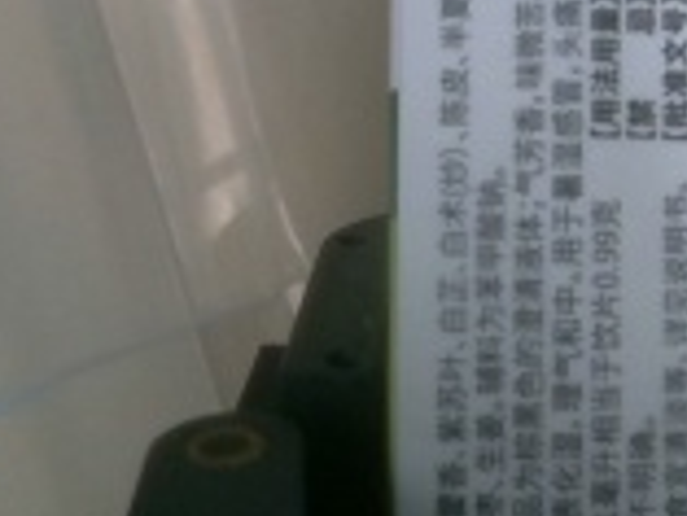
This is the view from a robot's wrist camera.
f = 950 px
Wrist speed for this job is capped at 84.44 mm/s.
Operator: How far away from the viewer does the point at <527, 413> sit?
Robot: 68 mm
Operator: How far does the camera sit from the point at <623, 295>?
Robot: 68 mm
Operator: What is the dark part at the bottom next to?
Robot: It is next to the white surface printed with Chinese text.
Operator: distance between the point at <264, 317> and the box near <588, 229>?
Robot: 110 mm
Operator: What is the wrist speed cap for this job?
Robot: 84.44 mm/s
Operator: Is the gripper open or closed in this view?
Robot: Can't tell from this view
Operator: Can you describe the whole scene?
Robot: A white surface covered in sideways Chinese text fills the right side of the view, with a dark gripper-like part beside it at the bottom. Behind them is a dull beige-grey background with what looks like clear, shiny plastic on the left. The picture is rather blurry.
Operator: Give the depth of the box near <588, 229> relative to the camera.
Robot: 68 mm
